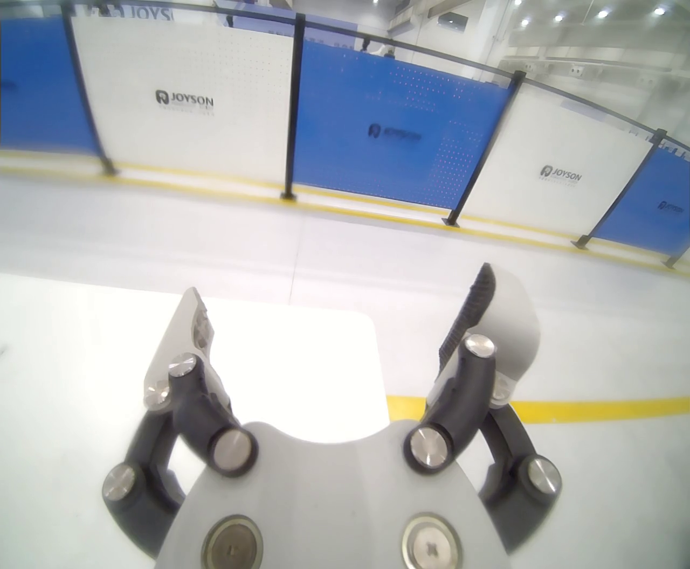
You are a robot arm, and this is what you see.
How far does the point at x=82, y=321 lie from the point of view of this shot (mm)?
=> 394 mm
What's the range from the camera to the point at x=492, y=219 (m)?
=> 2.346 m
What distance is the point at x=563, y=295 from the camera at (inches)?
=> 68.7 in
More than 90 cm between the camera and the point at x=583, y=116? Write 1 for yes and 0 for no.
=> 1
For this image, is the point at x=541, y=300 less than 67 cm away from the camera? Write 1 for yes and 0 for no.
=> 0
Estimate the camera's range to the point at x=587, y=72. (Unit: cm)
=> 175.6 cm
